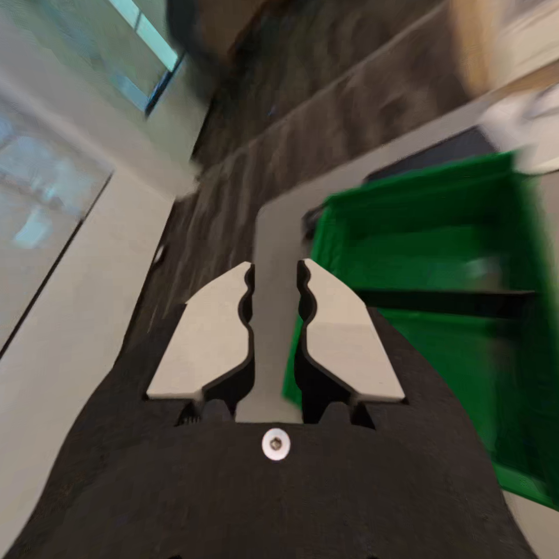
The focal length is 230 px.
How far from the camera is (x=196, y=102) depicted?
164.22 inches

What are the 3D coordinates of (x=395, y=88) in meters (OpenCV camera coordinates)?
(0.826, -1.362, 1.674)

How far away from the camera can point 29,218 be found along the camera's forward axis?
1.977 m

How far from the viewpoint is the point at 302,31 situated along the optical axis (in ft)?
11.277

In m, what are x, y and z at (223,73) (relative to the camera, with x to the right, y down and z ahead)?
(-0.934, -3.412, 3.890)

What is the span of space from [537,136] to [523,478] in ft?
1.323

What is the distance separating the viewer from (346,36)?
2.540 m

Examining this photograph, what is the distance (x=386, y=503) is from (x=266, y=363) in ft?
1.234

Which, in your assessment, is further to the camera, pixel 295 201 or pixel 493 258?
pixel 295 201

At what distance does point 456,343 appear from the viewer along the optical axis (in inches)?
10.56

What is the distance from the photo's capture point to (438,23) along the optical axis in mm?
1712

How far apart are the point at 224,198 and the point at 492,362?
2550 millimetres

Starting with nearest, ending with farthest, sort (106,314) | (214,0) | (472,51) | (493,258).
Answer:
1. (472,51)
2. (493,258)
3. (106,314)
4. (214,0)

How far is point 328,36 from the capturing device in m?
2.833

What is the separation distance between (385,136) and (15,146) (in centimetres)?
302.3

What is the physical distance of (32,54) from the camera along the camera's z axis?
195.3cm

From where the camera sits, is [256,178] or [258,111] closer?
[256,178]

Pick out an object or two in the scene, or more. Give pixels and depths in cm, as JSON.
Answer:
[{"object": "grey table", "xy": [272, 230], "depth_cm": 55.4}, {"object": "green bin", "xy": [423, 272], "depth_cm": 32.2}]
